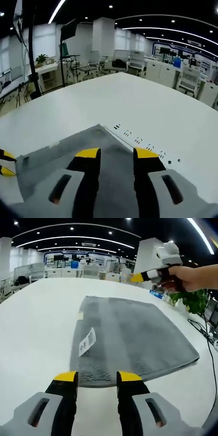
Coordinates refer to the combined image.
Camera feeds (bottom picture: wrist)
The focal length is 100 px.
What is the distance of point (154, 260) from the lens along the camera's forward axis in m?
2.360

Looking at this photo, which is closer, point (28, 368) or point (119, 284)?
point (28, 368)

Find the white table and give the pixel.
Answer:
[18,340]

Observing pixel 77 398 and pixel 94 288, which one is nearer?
pixel 77 398

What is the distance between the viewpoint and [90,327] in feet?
0.743

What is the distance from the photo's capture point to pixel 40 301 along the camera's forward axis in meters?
0.291

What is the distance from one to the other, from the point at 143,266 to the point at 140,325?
3.628 metres

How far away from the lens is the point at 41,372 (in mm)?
108

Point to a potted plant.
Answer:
(193, 299)

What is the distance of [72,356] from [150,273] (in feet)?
0.921

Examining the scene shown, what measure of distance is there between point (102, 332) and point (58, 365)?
122 mm

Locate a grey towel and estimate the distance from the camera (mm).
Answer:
[132, 336], 233 mm

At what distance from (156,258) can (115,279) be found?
67.06 inches

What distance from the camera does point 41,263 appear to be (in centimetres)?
158.0

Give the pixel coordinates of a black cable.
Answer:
[212, 357]

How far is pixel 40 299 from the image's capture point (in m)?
0.307

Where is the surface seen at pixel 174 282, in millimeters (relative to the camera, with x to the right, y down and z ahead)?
(199, -132, 217)

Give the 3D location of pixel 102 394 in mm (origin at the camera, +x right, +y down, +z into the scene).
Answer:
(-7, 93, 110)

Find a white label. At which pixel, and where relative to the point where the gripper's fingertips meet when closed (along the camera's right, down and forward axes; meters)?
(87, 341), offset (-0.025, -0.028, 0.040)

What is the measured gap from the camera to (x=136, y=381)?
0.081 meters

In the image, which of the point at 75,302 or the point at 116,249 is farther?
the point at 116,249

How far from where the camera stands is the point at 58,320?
223 millimetres
